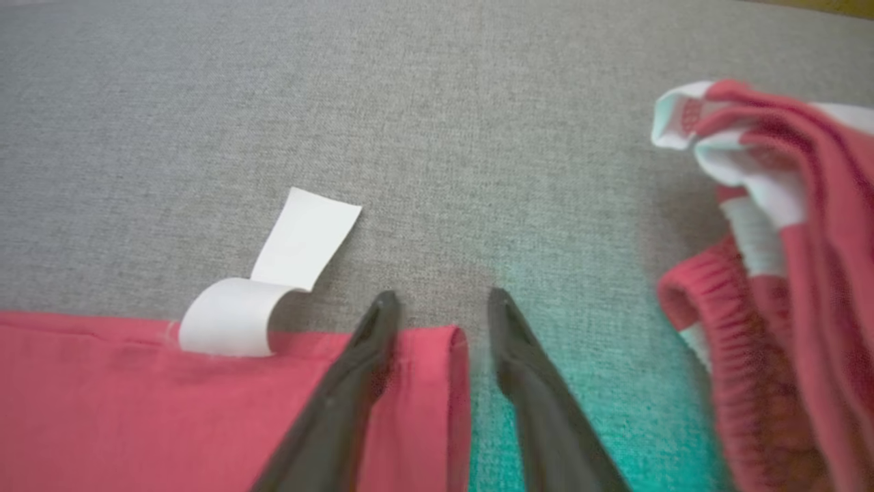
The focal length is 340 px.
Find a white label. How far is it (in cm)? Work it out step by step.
Location: (273, 287)
Endpoints: (214, 354), (316, 195)
Apparent span = √((316 - 214)² + (354 - 195)²) = 189 px
Real span ≈ 5.6 cm
Distance from the camera = focal length · real span / apparent span = 340 · 5.6 / 189 = 10.1 cm
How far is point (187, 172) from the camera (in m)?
0.119
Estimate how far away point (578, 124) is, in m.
0.119
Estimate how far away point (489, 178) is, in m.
0.113
